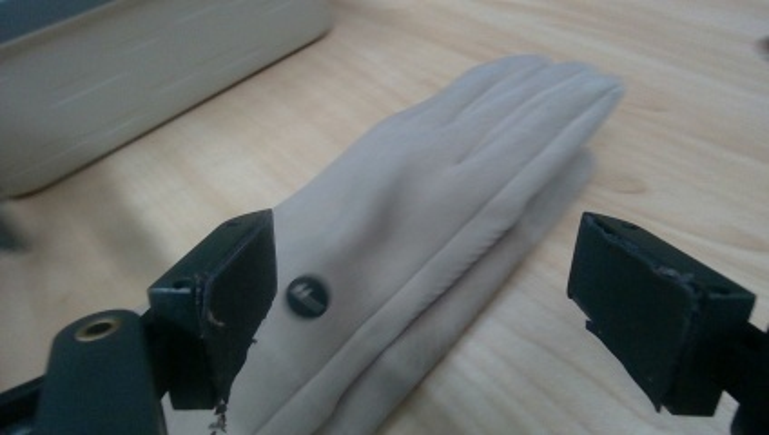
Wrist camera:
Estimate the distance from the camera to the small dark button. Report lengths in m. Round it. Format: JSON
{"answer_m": 0.13}
